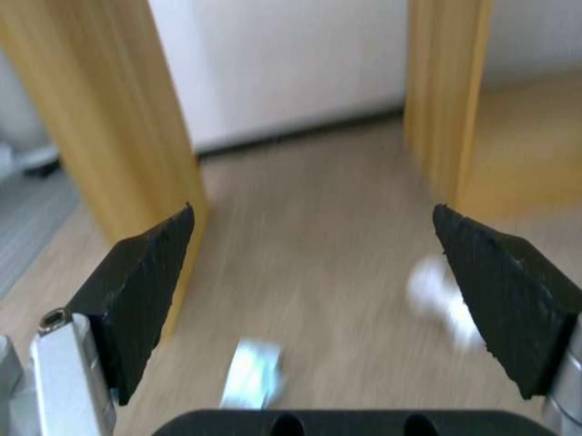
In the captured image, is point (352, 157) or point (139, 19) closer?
point (139, 19)

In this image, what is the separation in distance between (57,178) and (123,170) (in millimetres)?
1139

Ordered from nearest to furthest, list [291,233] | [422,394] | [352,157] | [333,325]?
1. [422,394]
2. [333,325]
3. [291,233]
4. [352,157]

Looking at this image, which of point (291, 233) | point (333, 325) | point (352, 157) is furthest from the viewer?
point (352, 157)

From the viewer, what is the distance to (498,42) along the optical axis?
0.921m

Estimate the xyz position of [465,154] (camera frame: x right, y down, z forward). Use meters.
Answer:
(0.343, -0.094, 0.576)

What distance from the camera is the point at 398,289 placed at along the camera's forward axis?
0.587 metres

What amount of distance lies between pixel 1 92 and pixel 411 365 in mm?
1640

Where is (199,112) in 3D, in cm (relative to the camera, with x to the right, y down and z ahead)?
(-33.1, -28.2, 104.6)

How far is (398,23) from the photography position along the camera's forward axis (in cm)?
91.5

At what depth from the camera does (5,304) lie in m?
0.804

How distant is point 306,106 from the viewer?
1.033 metres

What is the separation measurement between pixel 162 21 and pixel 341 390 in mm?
944

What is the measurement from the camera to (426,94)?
2.358 ft

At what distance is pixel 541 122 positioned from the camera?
2.309 ft

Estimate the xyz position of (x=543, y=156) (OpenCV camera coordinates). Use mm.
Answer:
(536, -98, 618)

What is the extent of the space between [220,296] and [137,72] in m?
0.395

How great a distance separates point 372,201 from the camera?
30.88 inches

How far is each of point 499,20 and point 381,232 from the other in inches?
26.41

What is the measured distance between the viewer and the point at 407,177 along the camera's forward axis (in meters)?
0.826

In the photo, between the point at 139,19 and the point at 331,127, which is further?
the point at 331,127

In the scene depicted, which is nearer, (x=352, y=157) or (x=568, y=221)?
(x=568, y=221)

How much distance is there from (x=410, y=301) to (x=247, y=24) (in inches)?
30.51
